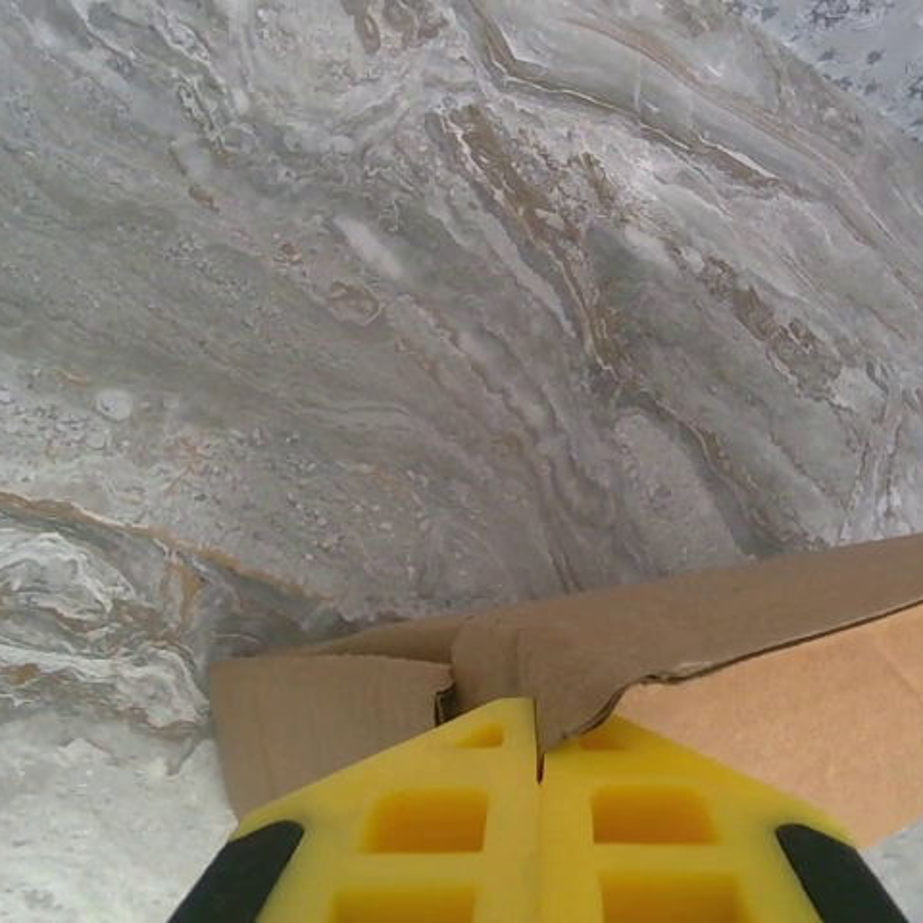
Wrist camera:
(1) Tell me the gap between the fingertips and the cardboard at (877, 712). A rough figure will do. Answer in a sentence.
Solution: The cardboard at (877, 712) lies roughly 8 cm from the fingertips.
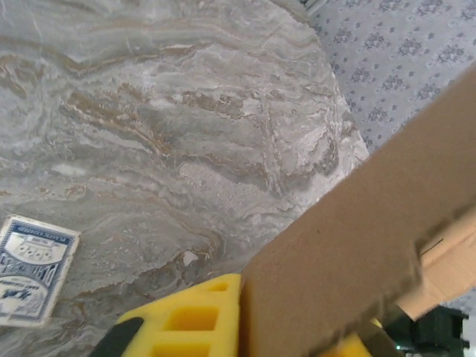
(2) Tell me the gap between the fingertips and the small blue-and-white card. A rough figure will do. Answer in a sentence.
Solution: The small blue-and-white card lies roughly 27 cm from the fingertips.
